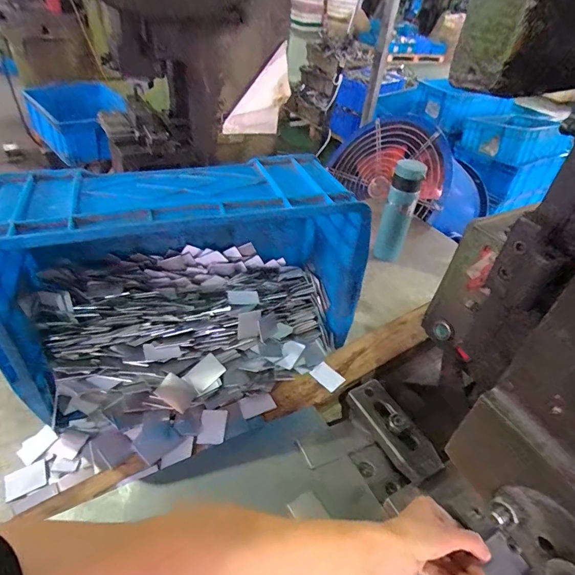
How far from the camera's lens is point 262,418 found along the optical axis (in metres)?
0.549

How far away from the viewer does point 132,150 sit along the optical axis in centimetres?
129.2

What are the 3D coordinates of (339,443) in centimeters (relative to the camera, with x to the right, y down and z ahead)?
(6.8, 20.3, 51.4)

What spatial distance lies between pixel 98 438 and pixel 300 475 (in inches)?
10.57

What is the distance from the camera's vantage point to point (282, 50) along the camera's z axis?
127.1 centimetres

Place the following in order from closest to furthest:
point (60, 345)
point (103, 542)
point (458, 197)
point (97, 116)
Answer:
point (103, 542) → point (60, 345) → point (458, 197) → point (97, 116)

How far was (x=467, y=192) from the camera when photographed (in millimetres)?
1078

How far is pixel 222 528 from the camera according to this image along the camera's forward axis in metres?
0.295

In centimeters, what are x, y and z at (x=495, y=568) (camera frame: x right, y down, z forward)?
(19.1, 25.8, 36.2)

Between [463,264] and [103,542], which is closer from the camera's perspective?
[103,542]

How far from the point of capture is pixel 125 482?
46.7 centimetres

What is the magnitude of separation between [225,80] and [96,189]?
0.906m

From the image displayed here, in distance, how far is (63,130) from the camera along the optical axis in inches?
57.32

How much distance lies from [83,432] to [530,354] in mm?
538

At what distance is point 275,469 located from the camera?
1.599 ft

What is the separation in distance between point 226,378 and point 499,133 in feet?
5.903

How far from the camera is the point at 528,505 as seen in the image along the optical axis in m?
0.262

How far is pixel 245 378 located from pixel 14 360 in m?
0.285

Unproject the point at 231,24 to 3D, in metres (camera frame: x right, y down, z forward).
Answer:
(-0.151, -0.716, 1.074)

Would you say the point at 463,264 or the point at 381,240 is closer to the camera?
the point at 463,264

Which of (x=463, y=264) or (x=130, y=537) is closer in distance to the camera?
(x=130, y=537)

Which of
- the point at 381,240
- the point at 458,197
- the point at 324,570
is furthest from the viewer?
the point at 458,197

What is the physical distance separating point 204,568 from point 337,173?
48.43 inches
